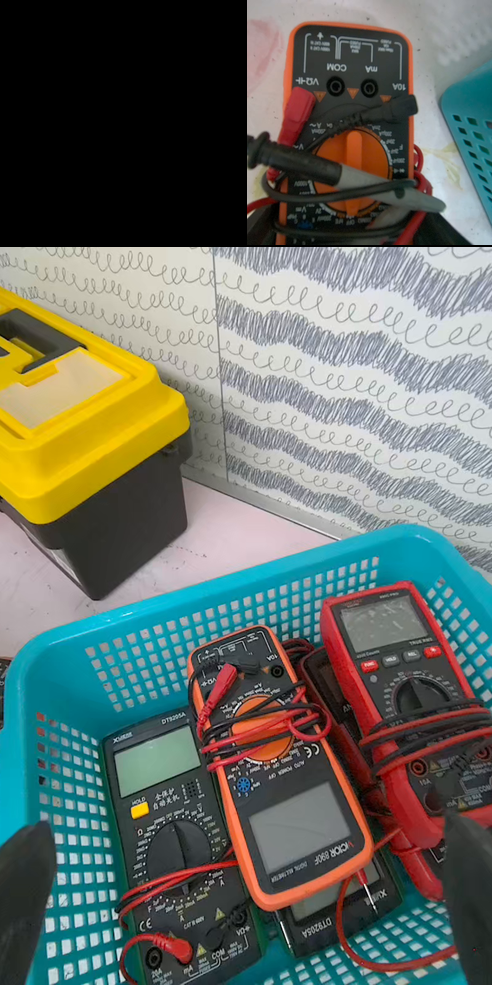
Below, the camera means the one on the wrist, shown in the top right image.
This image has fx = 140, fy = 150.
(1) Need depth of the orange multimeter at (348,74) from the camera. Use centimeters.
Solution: About 7.5 cm
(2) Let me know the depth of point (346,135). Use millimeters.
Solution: About 72 mm
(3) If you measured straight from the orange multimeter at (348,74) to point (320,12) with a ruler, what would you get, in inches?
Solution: About 2.6 in
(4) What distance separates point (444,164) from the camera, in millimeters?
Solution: About 148 mm
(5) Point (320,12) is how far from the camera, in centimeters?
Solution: About 10.1 cm
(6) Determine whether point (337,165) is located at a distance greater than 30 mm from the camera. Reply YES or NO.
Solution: YES
